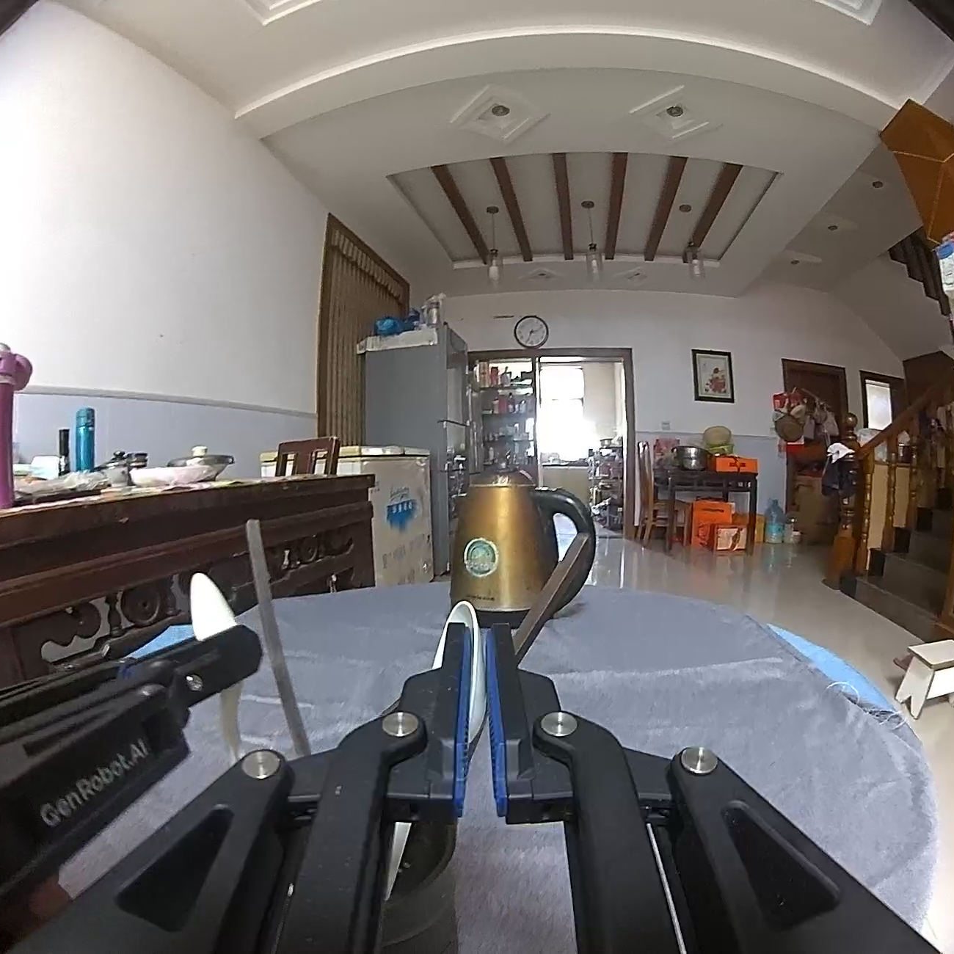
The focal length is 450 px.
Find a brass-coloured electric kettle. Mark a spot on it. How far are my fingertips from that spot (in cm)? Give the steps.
Where the fingertips would meet: pixel (475, 641), depth: about 12.9 cm
Brass-coloured electric kettle: pixel (506, 544), depth: about 59.9 cm
Forward = object depth - fingertip depth = 59.9 - 12.9 = 47.0 cm
Right of the fingertips: about 4.5 cm
Down from the fingertips: about 0.0 cm
Straight-line distance = sqrt(forward^2 + right^2 + down^2) = sqrt(47.0^2 + 4.5^2 + 0.0^2) = 47.2 cm
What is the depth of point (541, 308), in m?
4.504
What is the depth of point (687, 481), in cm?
379.9
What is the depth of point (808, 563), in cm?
307.5
